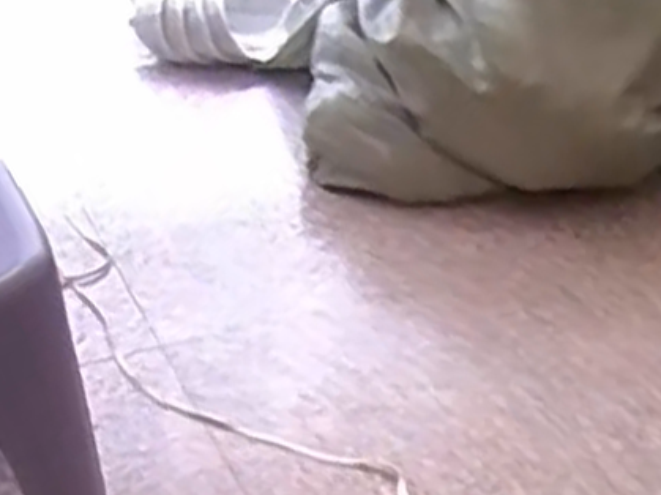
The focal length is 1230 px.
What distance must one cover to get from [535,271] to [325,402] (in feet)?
1.349

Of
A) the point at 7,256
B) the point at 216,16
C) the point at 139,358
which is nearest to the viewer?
the point at 7,256

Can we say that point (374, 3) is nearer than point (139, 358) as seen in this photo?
No

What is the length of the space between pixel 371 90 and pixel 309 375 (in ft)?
1.728

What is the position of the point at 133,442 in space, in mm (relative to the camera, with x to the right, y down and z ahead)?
(-204, 202, 1264)

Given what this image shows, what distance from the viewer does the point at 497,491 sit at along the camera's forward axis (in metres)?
1.264

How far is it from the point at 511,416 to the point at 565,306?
0.261m

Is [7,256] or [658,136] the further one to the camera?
[658,136]

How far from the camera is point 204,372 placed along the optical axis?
1.372 meters

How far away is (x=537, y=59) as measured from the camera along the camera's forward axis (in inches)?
65.34

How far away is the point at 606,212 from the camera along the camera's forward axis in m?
1.752

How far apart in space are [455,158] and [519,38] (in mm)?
180

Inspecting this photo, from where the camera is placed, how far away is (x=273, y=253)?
1602mm

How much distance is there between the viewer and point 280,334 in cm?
144.4

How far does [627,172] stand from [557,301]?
0.269 m

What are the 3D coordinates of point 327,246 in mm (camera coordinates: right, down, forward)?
(-5, -1, 1613)

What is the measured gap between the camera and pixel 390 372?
1.403m

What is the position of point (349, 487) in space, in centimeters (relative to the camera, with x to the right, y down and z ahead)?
(1.8, 24.1, 123.7)

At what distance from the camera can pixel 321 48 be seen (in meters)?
1.818

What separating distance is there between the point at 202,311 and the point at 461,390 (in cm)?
32.6

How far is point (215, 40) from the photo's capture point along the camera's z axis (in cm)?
207.1

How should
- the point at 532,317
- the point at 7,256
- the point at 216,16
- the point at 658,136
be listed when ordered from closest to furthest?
the point at 7,256, the point at 532,317, the point at 658,136, the point at 216,16

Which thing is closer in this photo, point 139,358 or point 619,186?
point 139,358
